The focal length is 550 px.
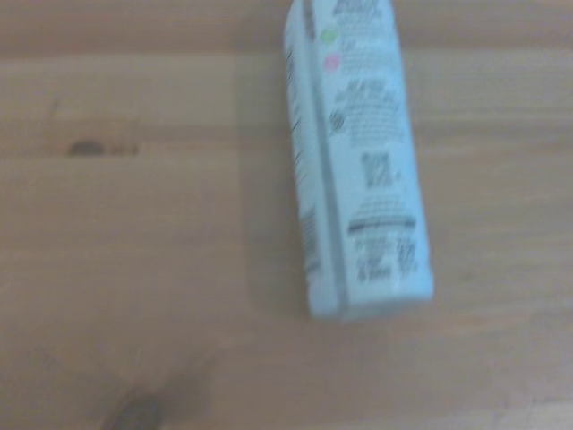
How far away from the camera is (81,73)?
31.4 centimetres

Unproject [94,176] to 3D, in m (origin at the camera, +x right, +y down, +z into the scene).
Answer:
(-0.103, -0.022, 0.299)

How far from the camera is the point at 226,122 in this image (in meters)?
0.313

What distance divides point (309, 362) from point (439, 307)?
7.5cm

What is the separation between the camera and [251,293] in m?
0.288

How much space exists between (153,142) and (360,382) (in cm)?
16.9

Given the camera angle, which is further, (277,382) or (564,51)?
(564,51)

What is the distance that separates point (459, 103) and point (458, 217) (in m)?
0.070

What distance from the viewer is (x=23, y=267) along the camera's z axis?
0.283 m

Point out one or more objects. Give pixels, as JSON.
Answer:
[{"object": "white wrap label", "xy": [363, 160]}]

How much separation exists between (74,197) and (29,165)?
0.102 feet

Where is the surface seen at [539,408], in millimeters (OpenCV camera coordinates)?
(130, 98, 284)

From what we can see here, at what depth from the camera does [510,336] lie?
0.292 meters

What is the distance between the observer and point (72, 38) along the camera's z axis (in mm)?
320

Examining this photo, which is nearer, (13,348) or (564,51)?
(13,348)

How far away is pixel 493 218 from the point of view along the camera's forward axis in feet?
1.015

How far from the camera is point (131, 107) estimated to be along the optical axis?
0.311 meters
